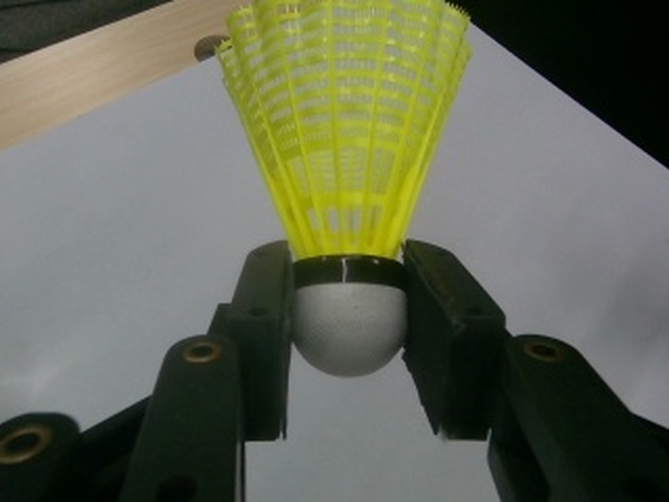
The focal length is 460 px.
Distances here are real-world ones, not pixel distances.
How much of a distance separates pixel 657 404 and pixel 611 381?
0.118 ft

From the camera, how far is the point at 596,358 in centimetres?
34.7

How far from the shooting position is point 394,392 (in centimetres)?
29.7

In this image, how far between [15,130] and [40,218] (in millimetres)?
104

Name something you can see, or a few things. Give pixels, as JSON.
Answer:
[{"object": "yellow shuttlecock", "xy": [352, 176]}]

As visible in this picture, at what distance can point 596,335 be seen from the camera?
1.169ft

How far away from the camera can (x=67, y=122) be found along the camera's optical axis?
0.33 meters

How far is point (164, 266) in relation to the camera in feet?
0.97

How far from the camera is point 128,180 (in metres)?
0.32

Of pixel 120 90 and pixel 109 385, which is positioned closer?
pixel 109 385

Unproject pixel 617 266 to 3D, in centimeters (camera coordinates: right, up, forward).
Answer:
(23.5, -1.3, 39.3)

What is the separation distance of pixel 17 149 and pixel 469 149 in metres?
0.36

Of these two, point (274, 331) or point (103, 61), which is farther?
point (103, 61)

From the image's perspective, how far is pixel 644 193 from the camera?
0.44 m

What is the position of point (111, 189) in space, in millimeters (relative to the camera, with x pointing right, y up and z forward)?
(-159, 44, 313)

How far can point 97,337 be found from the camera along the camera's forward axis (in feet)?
0.87

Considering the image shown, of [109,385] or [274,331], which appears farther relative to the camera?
[109,385]

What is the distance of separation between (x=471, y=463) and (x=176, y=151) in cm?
29.8
